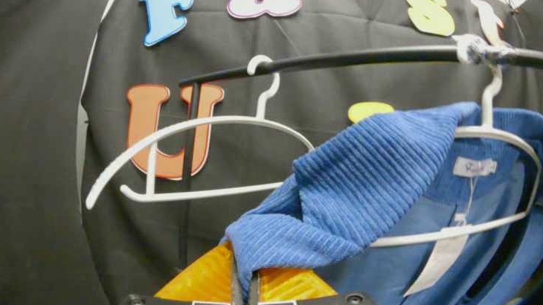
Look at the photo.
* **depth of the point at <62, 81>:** 17.6 inches
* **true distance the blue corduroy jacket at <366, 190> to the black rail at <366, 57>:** 5.8 inches
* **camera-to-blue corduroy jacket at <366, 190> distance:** 4.4 inches
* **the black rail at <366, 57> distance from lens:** 7.5 inches
